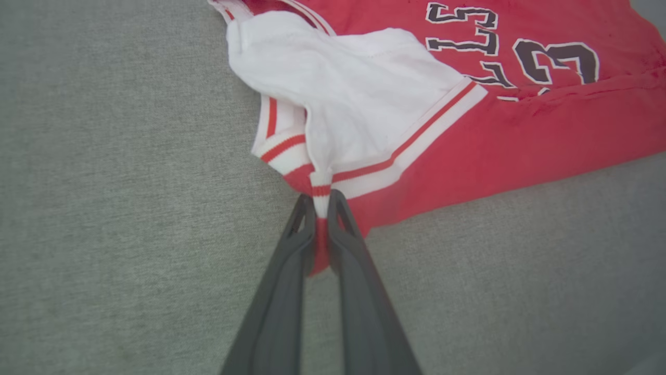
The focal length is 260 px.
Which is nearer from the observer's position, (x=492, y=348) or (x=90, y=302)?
(x=90, y=302)

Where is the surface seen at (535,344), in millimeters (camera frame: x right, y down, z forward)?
(126, 104, 153)

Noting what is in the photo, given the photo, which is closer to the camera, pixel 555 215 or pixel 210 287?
pixel 210 287

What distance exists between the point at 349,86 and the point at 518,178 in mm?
127

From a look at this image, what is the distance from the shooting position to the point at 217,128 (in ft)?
0.506

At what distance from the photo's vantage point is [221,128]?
15.5cm

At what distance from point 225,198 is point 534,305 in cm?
20.2

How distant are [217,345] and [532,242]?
0.653 feet

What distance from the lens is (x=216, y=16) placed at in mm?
180

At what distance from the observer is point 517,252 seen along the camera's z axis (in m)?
0.162

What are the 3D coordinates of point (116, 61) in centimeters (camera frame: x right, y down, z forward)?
(-14.2, -7.7, 16.1)

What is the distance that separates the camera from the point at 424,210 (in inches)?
6.14

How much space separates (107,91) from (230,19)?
0.090m

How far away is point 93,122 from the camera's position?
147 mm

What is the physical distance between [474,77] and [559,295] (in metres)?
0.160

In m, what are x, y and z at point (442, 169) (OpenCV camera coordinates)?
(0.067, -0.006, 0.157)

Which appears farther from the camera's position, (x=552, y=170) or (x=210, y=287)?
(x=552, y=170)

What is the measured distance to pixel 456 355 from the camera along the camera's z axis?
0.144m

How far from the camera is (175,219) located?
0.453ft

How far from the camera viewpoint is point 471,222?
16.1 cm

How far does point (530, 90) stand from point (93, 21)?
32.0cm
